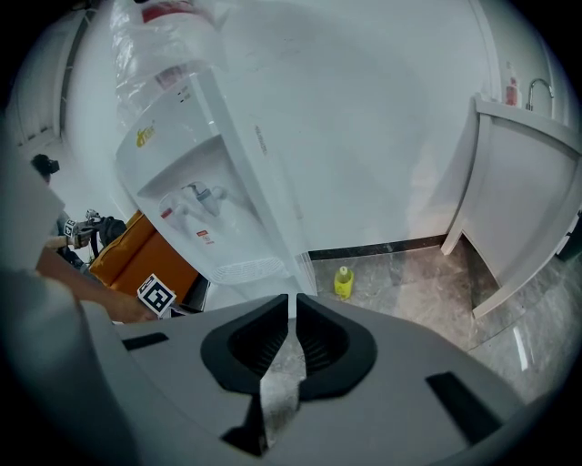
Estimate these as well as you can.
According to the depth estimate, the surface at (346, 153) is 41 cm from the camera.
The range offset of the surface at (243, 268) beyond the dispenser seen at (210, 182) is 13 cm.
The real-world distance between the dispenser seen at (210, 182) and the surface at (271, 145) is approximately 24 cm.
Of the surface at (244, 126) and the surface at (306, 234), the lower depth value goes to the surface at (244, 126).
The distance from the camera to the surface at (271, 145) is 37 cm.
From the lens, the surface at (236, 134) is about 15 cm away.
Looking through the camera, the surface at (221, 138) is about 16 cm away.
